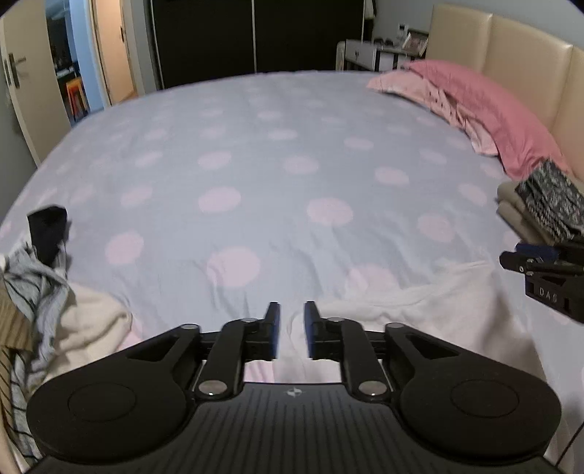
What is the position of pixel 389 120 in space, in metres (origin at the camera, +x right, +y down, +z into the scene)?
(0.270, -0.362, 0.696)

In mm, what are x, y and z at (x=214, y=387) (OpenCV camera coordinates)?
(-20, 35, 61)

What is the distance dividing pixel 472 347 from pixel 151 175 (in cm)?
60.5

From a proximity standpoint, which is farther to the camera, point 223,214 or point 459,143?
point 459,143

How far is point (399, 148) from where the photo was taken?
22.59 inches

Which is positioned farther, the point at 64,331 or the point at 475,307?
the point at 475,307

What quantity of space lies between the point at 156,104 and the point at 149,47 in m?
0.924

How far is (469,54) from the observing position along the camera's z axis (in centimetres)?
85.8

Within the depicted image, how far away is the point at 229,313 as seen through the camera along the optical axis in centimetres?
29.5

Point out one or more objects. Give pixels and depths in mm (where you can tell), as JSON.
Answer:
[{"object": "bed", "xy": [256, 153], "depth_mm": 533}, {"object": "white garment", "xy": [412, 310], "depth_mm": 299}, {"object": "cream headboard", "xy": [518, 62]}]

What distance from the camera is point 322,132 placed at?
0.608m

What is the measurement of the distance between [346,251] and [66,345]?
372 mm

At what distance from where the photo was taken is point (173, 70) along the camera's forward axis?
1381 mm

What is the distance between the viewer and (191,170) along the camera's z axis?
49.4cm

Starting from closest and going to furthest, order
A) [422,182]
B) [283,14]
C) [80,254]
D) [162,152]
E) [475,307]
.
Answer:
[475,307] → [80,254] → [422,182] → [162,152] → [283,14]

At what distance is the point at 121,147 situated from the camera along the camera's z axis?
59.6 cm

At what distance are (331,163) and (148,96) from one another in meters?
0.936

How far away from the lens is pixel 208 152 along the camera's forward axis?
542 millimetres
